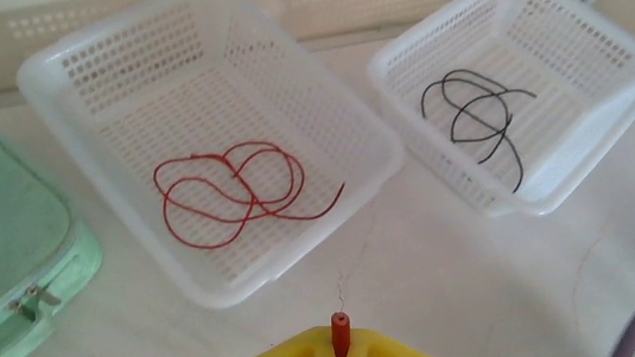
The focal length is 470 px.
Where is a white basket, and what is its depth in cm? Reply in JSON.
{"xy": [518, 31], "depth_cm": 71.8}
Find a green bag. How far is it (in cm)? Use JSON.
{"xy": [27, 254], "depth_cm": 39.9}
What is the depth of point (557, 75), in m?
0.70
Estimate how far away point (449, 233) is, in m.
0.56
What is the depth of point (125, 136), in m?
0.56
